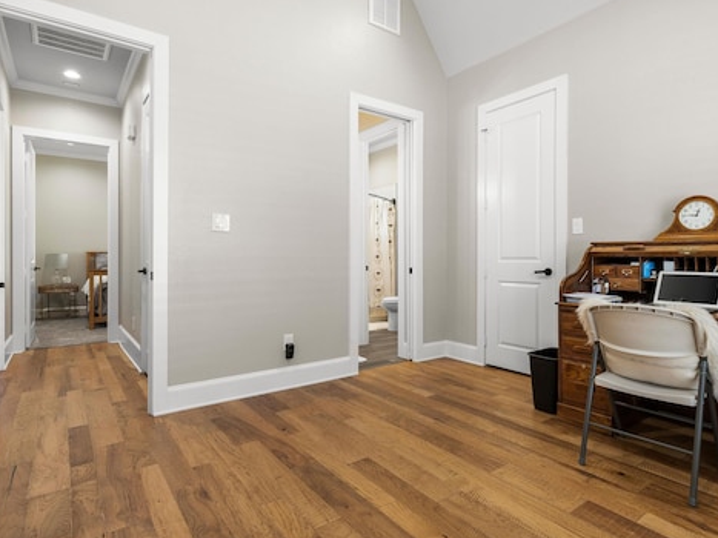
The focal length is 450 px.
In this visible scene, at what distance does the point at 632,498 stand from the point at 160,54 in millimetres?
3471

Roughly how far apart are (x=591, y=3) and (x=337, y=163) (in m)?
2.22

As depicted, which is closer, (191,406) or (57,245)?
(191,406)

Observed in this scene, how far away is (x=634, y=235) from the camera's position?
2991mm

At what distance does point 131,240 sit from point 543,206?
389 centimetres

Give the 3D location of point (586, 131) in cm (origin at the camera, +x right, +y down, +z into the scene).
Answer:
(171, -103, 328)

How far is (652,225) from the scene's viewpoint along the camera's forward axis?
9.51 ft

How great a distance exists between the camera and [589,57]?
3.25 meters

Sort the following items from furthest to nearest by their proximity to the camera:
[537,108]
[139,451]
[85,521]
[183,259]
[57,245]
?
[57,245], [537,108], [183,259], [139,451], [85,521]

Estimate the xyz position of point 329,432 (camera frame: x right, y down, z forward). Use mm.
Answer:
(-160, 922, 2543)

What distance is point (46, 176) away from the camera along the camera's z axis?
7258 millimetres

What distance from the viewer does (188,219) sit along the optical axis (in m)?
2.97

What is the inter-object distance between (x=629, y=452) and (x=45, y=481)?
2781mm

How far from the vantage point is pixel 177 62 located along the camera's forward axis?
2.93 meters

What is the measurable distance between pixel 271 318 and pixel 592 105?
2855mm

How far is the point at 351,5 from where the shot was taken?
3716 mm

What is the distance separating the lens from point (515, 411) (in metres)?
2.87

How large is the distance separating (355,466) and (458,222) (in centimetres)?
277

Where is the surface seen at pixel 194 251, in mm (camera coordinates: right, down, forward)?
(-1080, -119, 2997)

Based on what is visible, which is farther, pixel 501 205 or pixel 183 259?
pixel 501 205

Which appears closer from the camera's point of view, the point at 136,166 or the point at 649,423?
the point at 649,423

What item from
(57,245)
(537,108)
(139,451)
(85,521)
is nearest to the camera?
(85,521)

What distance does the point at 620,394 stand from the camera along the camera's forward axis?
2627 mm
